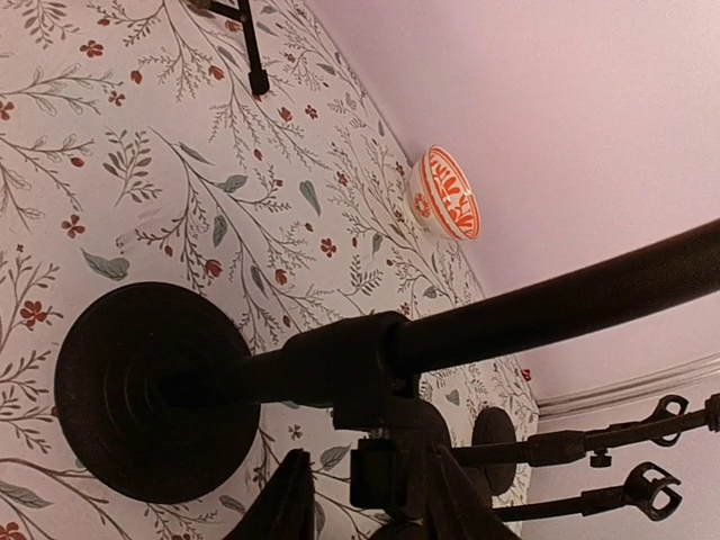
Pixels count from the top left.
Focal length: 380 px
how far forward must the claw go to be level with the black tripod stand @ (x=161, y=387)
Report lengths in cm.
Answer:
~5.6 centimeters
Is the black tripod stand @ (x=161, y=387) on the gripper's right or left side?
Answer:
left
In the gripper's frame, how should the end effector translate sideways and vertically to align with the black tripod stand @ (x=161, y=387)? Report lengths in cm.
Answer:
left by 9.4 centimeters; down by 3.0 centimeters
